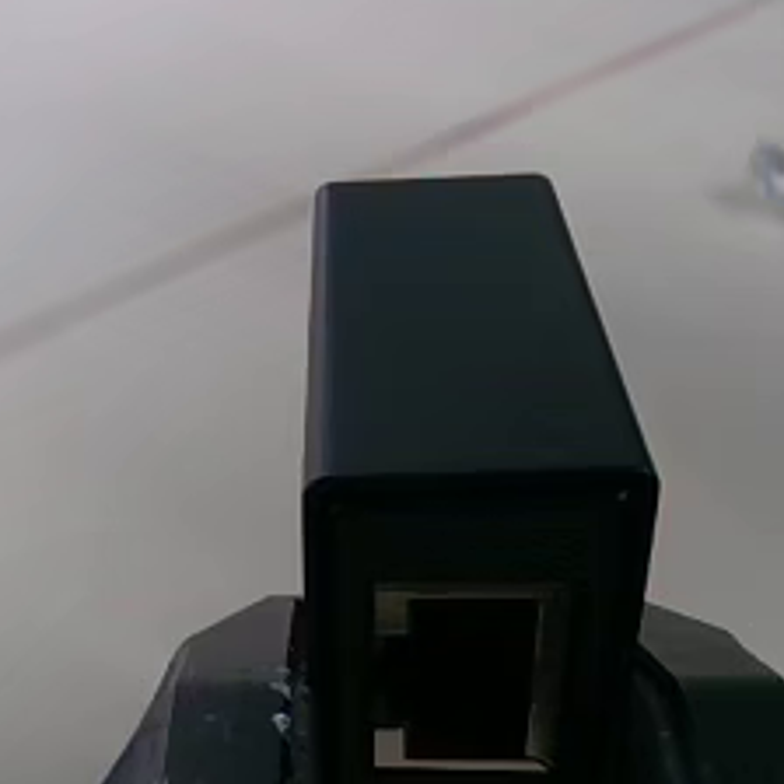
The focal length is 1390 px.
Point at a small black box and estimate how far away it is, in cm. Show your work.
Pixel: (484, 484)
Endpoints: (306, 642), (635, 642)
Apparent size = 635 - 306 = 329 px
Actual size: about 1.9 cm
Distance = focal length * actual size / apparent size = 1390 * 1.9 / 329 = 8.0 cm
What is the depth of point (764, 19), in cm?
36.1
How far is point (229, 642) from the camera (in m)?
0.09
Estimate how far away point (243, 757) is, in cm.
7.2
